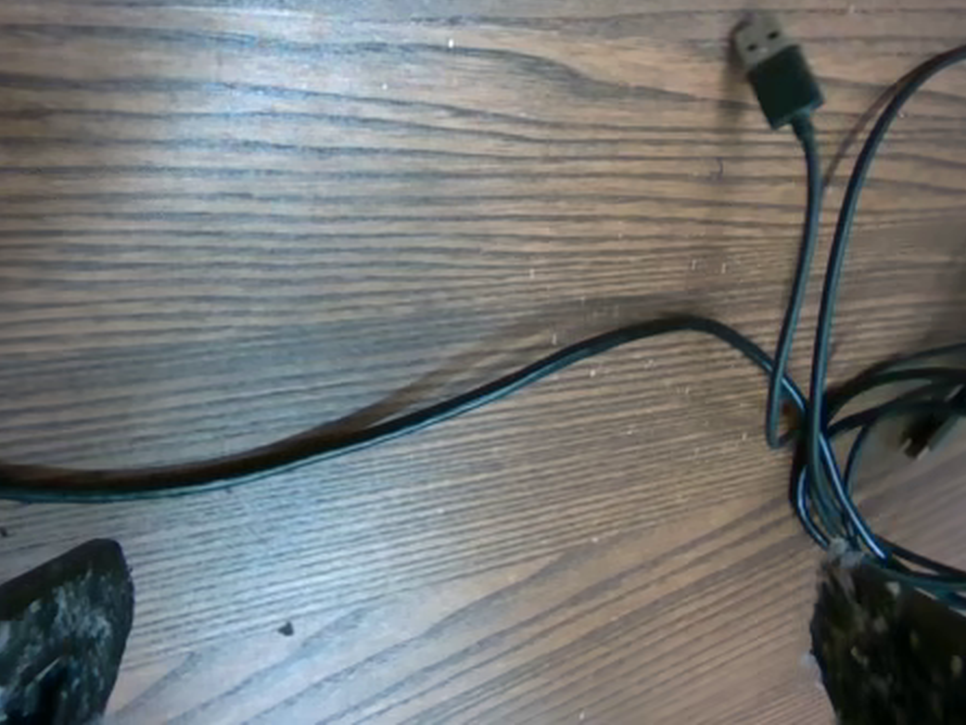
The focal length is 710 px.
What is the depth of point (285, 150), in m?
0.162
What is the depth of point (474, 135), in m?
0.180
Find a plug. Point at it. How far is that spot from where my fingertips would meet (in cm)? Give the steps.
Where the fingertips would meet: pixel (475, 585), depth ≈ 9.5 cm
Plug: pixel (780, 77), depth ≈ 20.1 cm
Forward = object depth − fingertip depth = 20.1 − 9.5 = 10.6 cm
Right of the fingertips ≈ 8.7 cm
Down from the fingertips ≈ -10.8 cm
Distance = √(forward² + right² + down²) = √(10.6² + 8.7² + (-10.8)²) = 17.5 cm
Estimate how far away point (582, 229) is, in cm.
20.3
